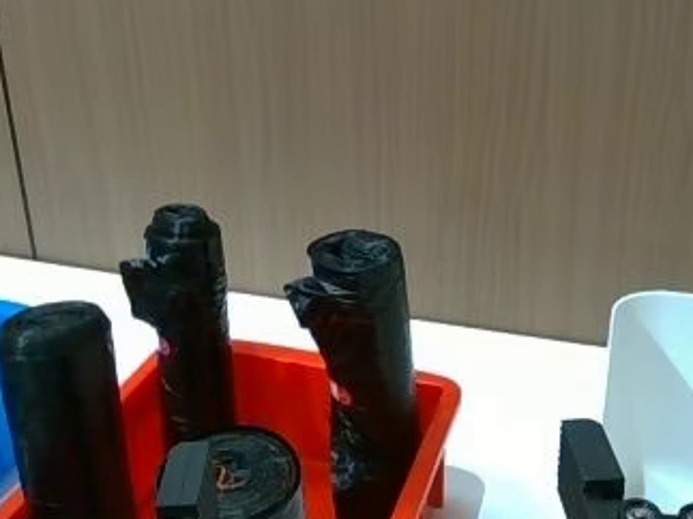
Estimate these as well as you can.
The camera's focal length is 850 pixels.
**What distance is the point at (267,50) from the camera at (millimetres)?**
611 mm

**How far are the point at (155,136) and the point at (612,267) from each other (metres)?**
0.364 m

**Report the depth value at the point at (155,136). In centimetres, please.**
67.2 cm

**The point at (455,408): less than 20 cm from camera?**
no

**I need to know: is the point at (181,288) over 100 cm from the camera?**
no

